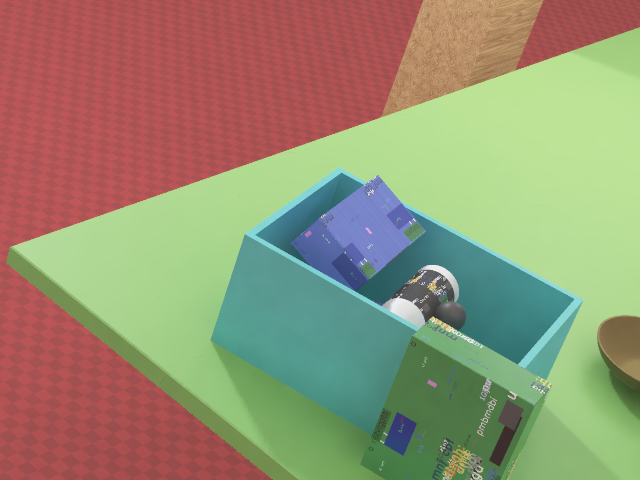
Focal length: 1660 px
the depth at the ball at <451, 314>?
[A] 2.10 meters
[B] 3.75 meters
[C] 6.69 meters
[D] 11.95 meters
A

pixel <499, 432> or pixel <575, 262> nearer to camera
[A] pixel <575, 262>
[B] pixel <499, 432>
B

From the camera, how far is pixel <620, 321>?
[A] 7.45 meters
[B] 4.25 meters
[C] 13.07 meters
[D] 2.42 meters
D

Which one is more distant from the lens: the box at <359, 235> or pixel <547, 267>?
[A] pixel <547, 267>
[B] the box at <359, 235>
A

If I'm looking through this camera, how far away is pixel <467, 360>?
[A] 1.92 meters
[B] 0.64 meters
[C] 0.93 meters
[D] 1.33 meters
A

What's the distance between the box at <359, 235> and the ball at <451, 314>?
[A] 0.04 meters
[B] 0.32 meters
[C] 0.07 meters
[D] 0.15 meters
D

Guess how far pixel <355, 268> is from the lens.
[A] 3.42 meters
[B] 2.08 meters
B

